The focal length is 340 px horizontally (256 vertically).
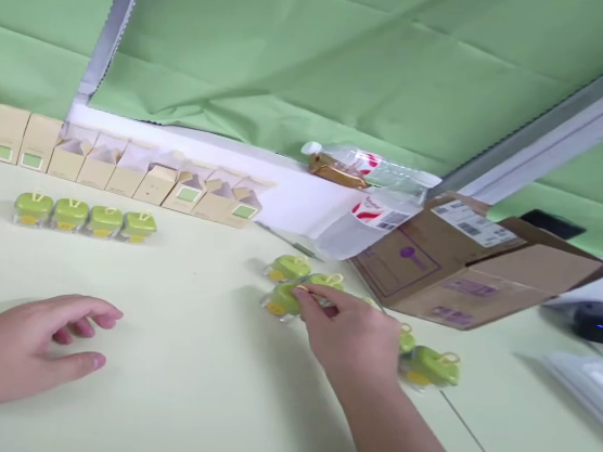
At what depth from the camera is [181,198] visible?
1.834 ft

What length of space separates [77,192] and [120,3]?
355mm

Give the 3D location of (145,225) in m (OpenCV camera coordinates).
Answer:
(-0.188, 0.002, 0.429)

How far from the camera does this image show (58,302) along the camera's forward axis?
228 millimetres

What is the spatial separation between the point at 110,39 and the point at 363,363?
0.616 metres

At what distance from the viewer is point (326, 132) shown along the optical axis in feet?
2.373

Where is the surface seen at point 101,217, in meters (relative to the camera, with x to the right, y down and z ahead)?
(-0.232, -0.009, 0.386)

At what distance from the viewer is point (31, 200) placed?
324mm

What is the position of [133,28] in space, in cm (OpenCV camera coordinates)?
(-22.1, -39.9, 44.8)

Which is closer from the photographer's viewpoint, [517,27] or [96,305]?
[96,305]

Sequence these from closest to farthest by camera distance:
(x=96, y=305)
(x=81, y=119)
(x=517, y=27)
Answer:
(x=96, y=305), (x=81, y=119), (x=517, y=27)

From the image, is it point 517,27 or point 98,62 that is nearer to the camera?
point 98,62

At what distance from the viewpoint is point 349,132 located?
2.426ft

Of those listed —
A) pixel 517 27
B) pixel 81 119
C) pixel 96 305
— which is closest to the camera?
pixel 96 305

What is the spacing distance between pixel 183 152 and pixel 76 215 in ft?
0.786

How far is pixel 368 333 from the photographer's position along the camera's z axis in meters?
0.401

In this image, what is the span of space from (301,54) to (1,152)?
509 mm

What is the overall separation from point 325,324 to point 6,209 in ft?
1.325

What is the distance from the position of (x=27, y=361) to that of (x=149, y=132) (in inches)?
17.54

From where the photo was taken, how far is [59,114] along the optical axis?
1.358 feet

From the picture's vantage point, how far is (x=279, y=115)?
66.7cm

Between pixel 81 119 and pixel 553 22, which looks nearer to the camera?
pixel 81 119

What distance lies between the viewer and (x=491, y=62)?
0.685 m
